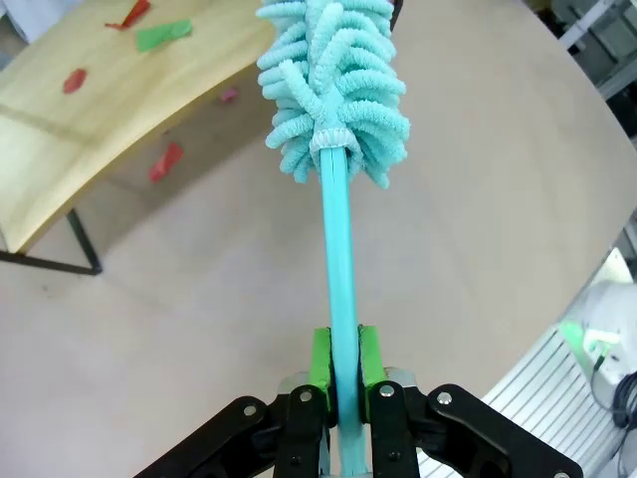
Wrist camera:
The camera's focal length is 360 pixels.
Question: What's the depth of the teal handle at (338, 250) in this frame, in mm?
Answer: I'd estimate 123 mm.

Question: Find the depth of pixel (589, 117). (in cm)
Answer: 47.0 cm from the camera.

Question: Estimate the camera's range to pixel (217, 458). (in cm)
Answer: 8.3 cm.

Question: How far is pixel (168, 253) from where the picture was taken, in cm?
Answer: Its depth is about 37.8 cm.

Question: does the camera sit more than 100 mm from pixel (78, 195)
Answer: Yep

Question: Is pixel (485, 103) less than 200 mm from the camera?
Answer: Nope

